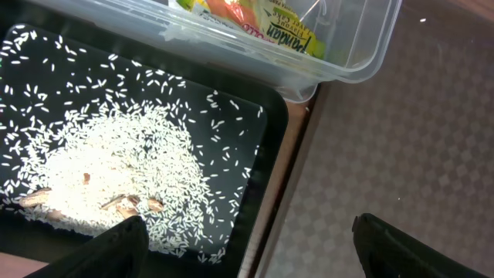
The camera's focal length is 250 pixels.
Gripper needs to face the black tray at (32,240). What's the shift across and up/down?
189 mm left; 102 mm down
Report the depth value at the black tray at (32,240).
about 217 mm
